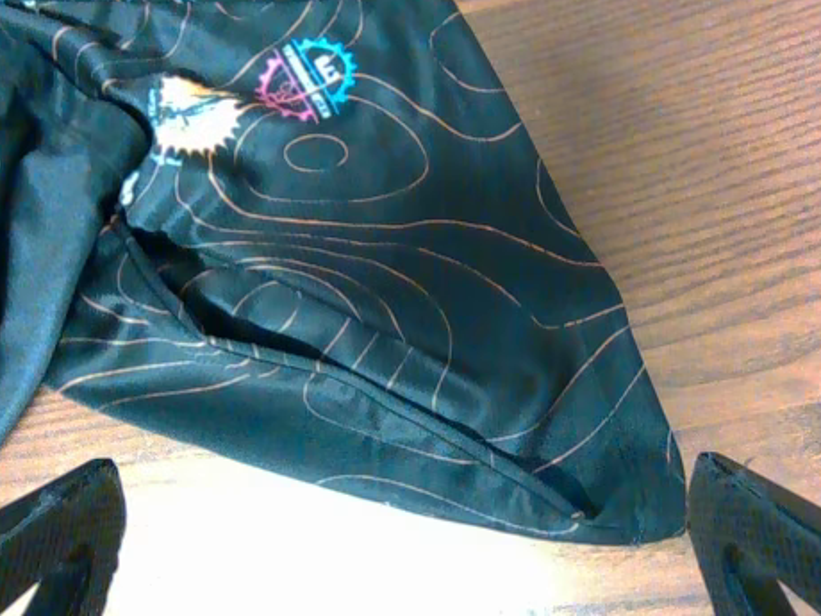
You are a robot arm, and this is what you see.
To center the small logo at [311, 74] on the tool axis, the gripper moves 3.8 centimetres left and 5.4 centimetres up.
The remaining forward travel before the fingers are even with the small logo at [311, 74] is 18.1 centimetres.
